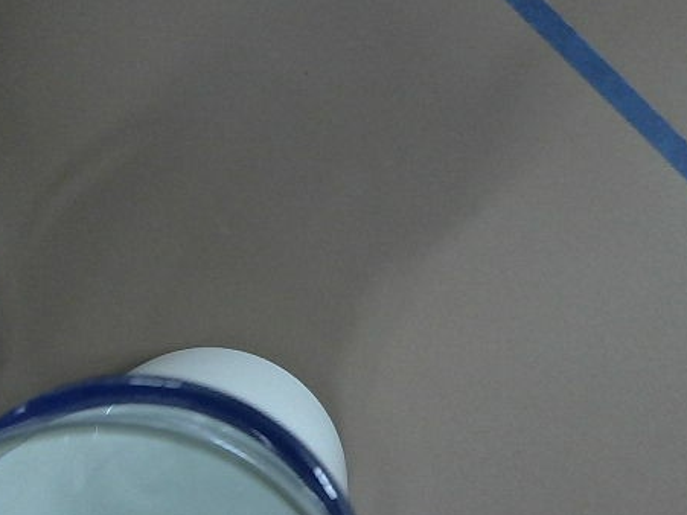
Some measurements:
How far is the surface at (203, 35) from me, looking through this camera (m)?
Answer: Roughly 0.259 m.
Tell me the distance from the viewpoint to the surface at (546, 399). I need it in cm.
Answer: Roughly 25.8 cm.
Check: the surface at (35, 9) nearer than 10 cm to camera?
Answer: No.
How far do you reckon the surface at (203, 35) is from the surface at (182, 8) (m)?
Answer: Roughly 0.013 m.
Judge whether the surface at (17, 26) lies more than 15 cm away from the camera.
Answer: Yes.
